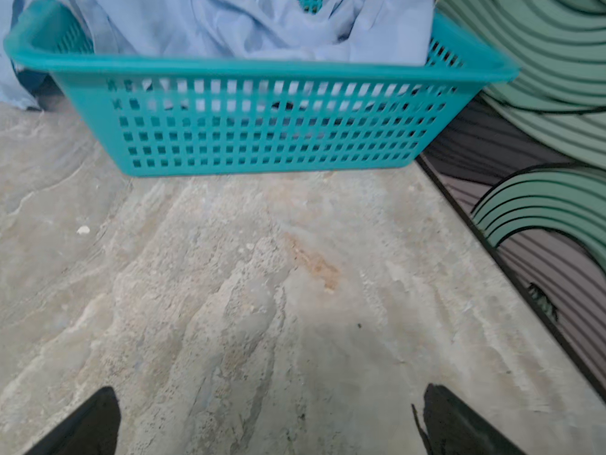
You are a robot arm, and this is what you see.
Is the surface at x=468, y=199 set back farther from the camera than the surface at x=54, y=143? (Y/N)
Y
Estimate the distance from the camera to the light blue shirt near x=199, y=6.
Approximately 29.1 cm.
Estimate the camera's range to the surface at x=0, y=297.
Looks like 16.5 cm.
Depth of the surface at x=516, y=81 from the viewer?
About 32.6 cm from the camera.
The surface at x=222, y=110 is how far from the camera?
Approximately 21.4 cm.
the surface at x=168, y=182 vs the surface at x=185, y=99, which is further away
I'd go with the surface at x=168, y=182.
